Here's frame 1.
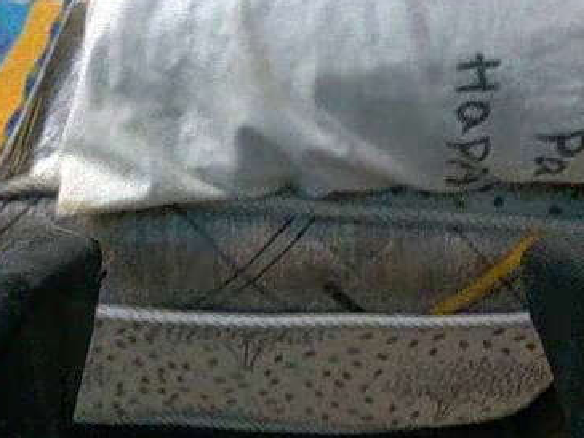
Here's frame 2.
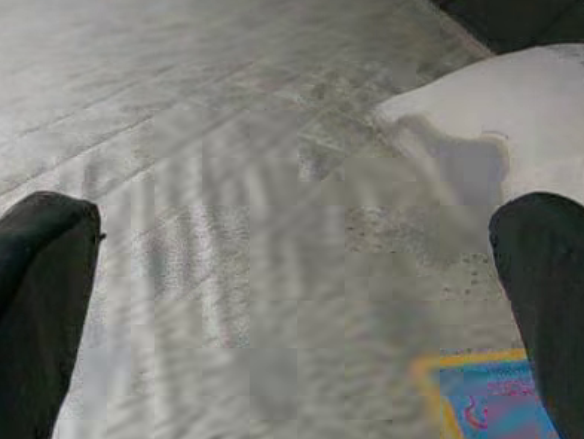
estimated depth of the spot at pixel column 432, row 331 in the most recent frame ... 59 cm
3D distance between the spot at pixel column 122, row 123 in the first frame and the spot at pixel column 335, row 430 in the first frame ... 30 cm
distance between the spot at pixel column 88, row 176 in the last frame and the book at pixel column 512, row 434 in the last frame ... 53 cm
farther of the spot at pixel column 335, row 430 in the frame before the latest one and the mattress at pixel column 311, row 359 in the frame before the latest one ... the spot at pixel column 335, row 430 in the frame before the latest one
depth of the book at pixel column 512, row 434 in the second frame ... 51 cm
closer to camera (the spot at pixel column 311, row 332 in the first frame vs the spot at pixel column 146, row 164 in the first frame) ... the spot at pixel column 146, row 164 in the first frame
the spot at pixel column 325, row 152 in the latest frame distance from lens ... 81 cm
